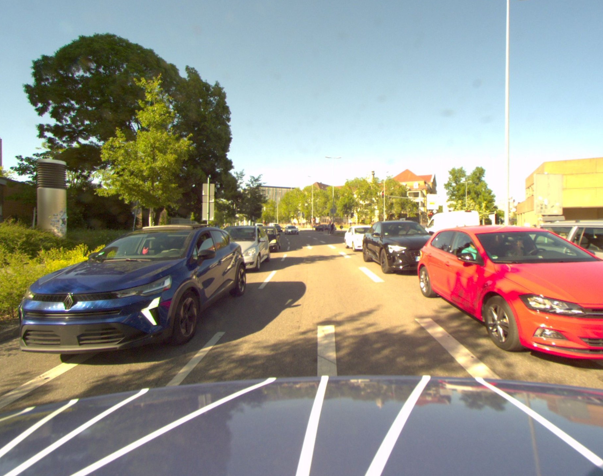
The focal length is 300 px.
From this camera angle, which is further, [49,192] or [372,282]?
[49,192]

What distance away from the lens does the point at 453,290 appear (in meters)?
4.47

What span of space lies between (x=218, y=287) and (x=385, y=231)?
6771 millimetres

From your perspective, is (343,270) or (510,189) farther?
(510,189)

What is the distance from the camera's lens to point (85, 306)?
133 inches

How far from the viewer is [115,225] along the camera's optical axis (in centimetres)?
3722

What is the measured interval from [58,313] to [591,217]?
41791mm

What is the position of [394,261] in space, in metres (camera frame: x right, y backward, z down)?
(2.63, -8.26, 0.65)

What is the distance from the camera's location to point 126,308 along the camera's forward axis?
350 cm

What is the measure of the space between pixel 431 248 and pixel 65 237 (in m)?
15.7

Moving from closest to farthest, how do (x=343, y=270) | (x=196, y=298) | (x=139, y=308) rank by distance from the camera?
(x=139, y=308), (x=196, y=298), (x=343, y=270)

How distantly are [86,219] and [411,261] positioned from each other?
38461 millimetres

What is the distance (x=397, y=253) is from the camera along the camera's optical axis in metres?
8.48

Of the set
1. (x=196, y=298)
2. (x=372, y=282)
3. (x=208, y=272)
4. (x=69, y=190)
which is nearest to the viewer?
(x=196, y=298)

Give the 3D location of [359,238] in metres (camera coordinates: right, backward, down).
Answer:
(3.19, -16.00, 0.04)

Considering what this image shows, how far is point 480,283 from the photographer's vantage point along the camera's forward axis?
12.4ft

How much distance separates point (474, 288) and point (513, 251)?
88 cm

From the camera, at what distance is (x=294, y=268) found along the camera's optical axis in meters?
11.5

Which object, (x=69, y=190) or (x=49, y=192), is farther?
(x=69, y=190)

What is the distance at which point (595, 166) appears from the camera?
2607cm

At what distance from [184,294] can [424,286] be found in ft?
14.4

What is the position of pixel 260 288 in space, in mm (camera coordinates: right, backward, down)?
(-1062, -8254, 1345)

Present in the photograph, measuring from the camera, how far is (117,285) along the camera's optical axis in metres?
3.79
